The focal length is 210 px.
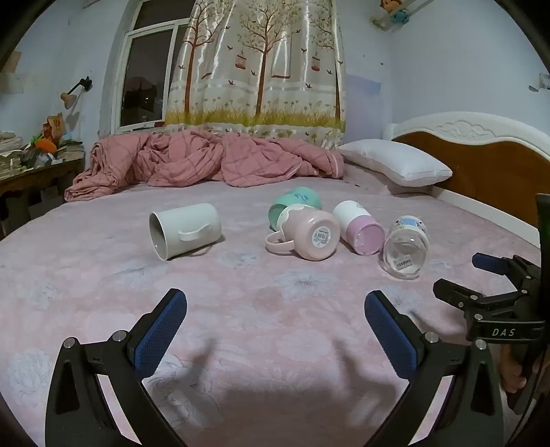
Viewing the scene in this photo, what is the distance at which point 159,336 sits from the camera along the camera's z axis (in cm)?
7.3

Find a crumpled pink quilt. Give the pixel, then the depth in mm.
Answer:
(203,160), 937 mm

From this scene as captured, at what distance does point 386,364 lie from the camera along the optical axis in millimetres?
134

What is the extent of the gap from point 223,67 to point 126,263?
4.291ft

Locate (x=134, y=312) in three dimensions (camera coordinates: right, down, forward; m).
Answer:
(-0.152, 0.090, 0.181)

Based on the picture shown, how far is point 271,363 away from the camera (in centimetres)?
14.5

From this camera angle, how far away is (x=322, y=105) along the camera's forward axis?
1.164m

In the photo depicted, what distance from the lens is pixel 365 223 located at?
0.334m

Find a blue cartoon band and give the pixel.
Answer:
[410,221]

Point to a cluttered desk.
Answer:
(31, 162)

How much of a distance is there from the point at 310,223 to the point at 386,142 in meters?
0.951

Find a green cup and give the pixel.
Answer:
(297, 201)

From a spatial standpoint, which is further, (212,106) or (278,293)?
(212,106)

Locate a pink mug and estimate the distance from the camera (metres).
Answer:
[311,234], 0.317 metres

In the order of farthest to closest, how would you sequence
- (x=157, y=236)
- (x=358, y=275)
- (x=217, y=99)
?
(x=217, y=99)
(x=157, y=236)
(x=358, y=275)

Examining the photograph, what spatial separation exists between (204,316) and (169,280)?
0.087m

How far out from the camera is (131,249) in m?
0.318

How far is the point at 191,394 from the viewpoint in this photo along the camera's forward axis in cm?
10.7

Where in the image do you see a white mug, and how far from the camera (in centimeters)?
(186, 229), 30.2 centimeters

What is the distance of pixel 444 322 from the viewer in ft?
0.531

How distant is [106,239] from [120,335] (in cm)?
41.2

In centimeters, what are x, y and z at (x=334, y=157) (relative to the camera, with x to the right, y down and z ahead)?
(36.3, -42.8, 118.2)

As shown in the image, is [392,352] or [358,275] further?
[358,275]
